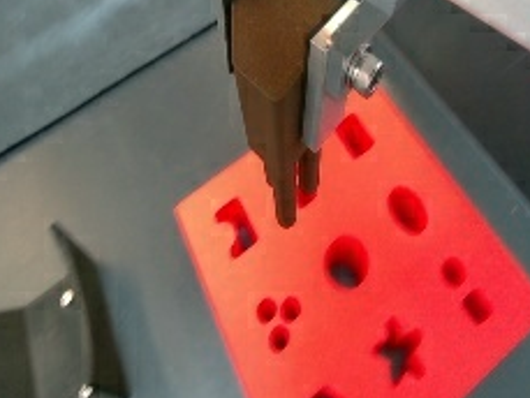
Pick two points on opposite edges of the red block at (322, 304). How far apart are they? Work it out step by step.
Physical size ≈ 22.6 cm
Endpoints: (237, 370), (463, 197)
Size in pixels = √((463 − 237)² + (370 − 197)²) = 285 px
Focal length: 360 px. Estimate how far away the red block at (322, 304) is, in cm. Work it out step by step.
Distance = focal length × physical size ÷ size in pixels = 360 × 22.6 ÷ 285 = 28.5 cm
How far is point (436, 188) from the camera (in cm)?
32.7
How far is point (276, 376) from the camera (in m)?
0.279
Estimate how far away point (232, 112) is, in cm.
45.1
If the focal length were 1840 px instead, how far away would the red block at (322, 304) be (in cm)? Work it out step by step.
Distance = focal length × physical size ÷ size in pixels = 1840 × 22.6 ÷ 285 = 145.9 cm
